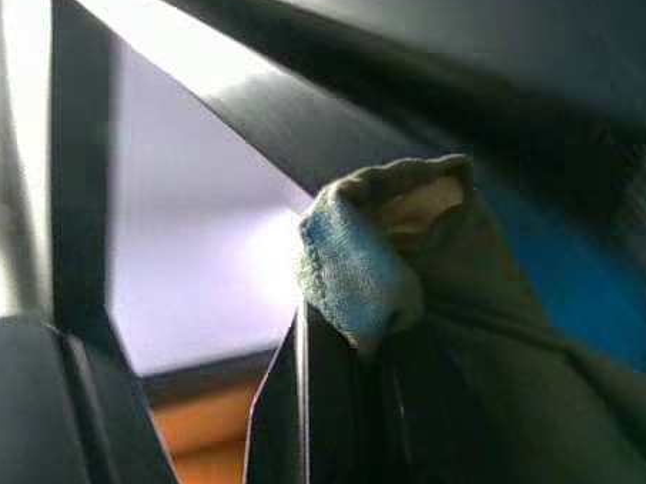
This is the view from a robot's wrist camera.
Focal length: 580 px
From the viewpoint of this shot, is pixel x=304, y=361 under 7 inches away? Reply YES or NO.
YES

Tell me the distance from the viewpoint to pixel x=518, y=397. Tell me briefly.
Pixel x=518, y=397 sits about 3.4 inches away.

Where along the depth axis is pixel x=310, y=427, counting from the camera? Tell me briefly.
It's 2.8 inches away.

Estimate the distance from the camera to pixel x=477, y=290. Tell me briefly.
Depth: 3.5 inches.

Range to pixel x=300, y=467? Tell me briefly.
I'd estimate 2.7 inches.

Tell me how far into the scene pixel x=397, y=321 sits, measured from the camera. Tell me briefly.
The camera is 3.0 inches from pixel x=397, y=321.

Work out how far pixel x=397, y=321 is from pixel x=518, y=397. Tell me briefly.
About 0.9 inches, straight-line.

distance camera pixel x=606, y=467
Tell me briefly.
Estimated at 3.2 inches.

